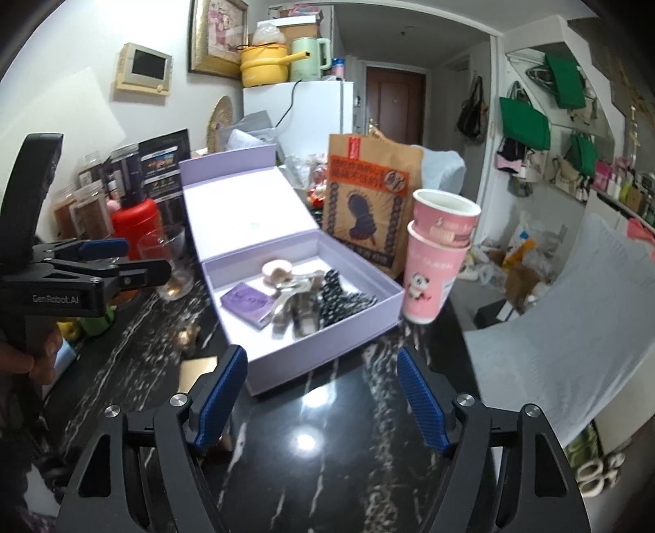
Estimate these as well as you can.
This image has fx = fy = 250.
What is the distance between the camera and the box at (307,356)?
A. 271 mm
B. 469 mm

A

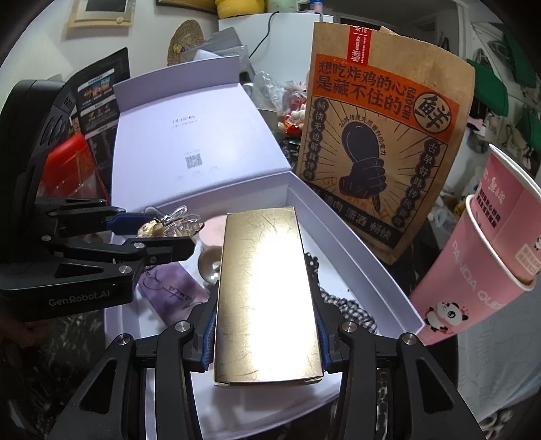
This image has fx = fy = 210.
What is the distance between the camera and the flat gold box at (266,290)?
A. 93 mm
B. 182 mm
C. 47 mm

A

